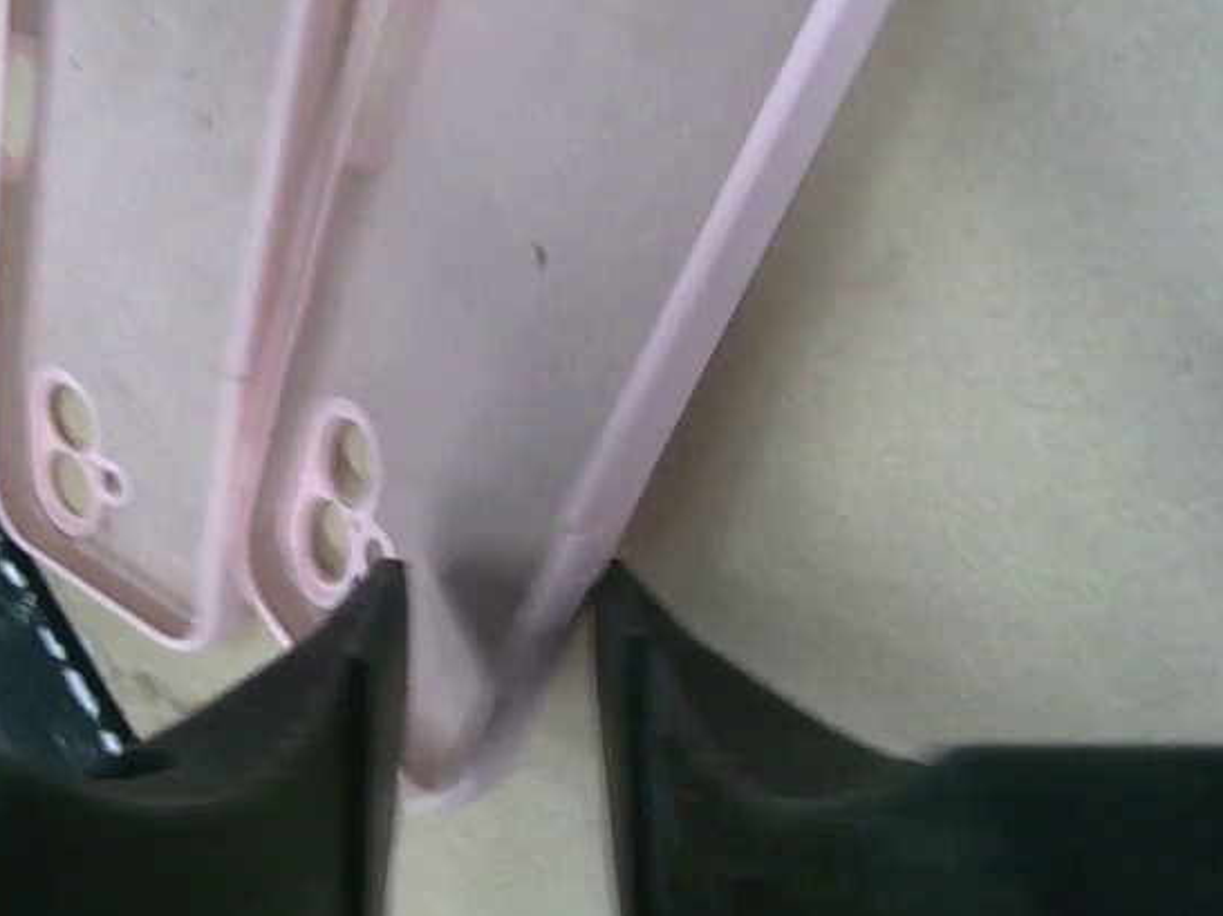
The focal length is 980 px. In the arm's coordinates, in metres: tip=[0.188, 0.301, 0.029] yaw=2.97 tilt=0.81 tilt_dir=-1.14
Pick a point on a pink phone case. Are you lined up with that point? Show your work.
Pink phone case: at (596, 75)
Going straight down, the gripper lands at: (539, 555)
Gap right in the picture ≈ 0.006 m
Gap up in the picture ≈ 0.074 m
Picture right, in the arm's axes = (cos(yaw), sin(yaw)) = (cos(2.97), sin(2.97)) = (-0.985, 0.171)
Picture up, in the arm's axes = (-sin(yaw), cos(yaw)) = (-0.171, -0.985)
Move = gap right × picture right + gap up × picture up = 0.006 × (-0.985, 0.171) + 0.074 × (-0.171, -0.985) = (-0.019, -0.072) m
Target = tip + move = (0.188, 0.301) + (-0.019, -0.072) = (0.169, 0.229) m
Distance to move = √((-0.019)² + (-0.072)²) = 0.074 m
Lined up (within 0.02 m)? 0.074 ≥ 0.02, so no
